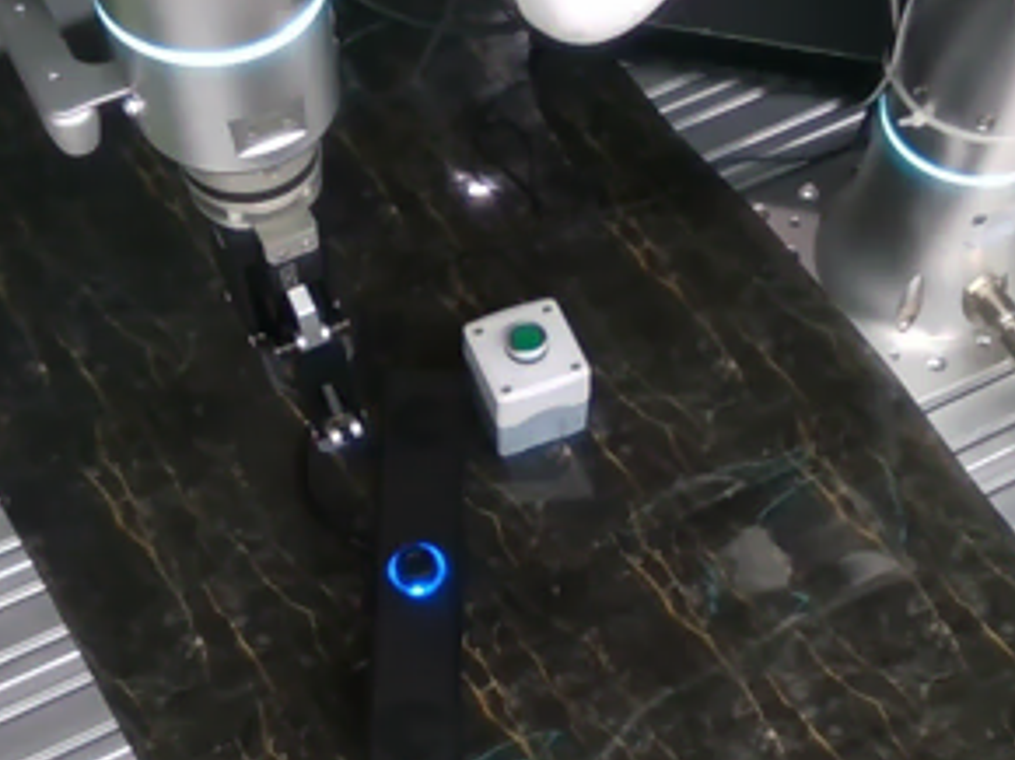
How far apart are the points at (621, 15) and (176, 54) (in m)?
0.187
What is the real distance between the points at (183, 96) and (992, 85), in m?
0.536
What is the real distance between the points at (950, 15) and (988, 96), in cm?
5.8
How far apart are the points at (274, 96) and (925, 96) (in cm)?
50.1
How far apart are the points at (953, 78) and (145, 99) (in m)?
0.534
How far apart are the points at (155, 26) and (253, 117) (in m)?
0.063
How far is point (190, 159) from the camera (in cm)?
74.0
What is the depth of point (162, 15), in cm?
65.9
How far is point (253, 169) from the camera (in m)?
0.744
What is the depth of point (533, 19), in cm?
65.0
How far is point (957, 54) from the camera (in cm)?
100.2
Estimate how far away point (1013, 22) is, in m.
0.961
